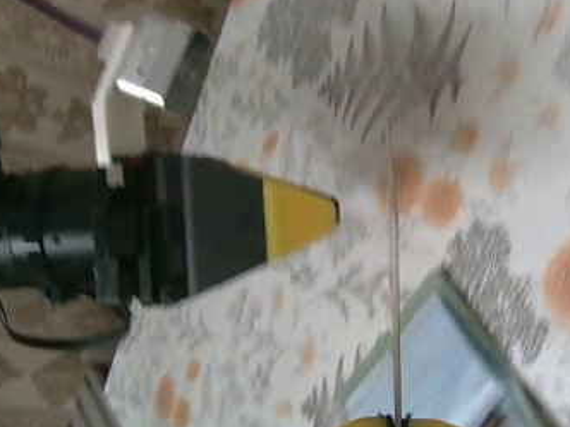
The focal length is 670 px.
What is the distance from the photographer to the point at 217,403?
54.3 centimetres

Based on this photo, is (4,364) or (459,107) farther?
(4,364)

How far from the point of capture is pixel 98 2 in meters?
0.71

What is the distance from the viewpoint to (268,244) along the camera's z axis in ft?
0.93

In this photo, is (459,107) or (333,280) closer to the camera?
(459,107)

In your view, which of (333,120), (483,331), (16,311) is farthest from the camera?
(16,311)

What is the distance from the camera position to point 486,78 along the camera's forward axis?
36.6 centimetres

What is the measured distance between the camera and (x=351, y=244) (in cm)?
43.9

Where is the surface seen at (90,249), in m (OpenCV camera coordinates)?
(-0.083, 0.015, 0.306)

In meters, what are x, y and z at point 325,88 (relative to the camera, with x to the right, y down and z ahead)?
(0.031, -0.095, 0.508)

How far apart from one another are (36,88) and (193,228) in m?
0.49

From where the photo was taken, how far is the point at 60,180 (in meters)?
0.32

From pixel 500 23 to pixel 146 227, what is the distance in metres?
0.22

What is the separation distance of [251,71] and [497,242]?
13.78 inches

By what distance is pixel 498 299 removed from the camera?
326 millimetres

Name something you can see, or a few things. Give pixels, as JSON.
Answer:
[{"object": "thin credit card", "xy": [395, 285]}]

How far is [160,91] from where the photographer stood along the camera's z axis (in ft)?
1.01

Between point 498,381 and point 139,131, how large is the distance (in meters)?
0.20
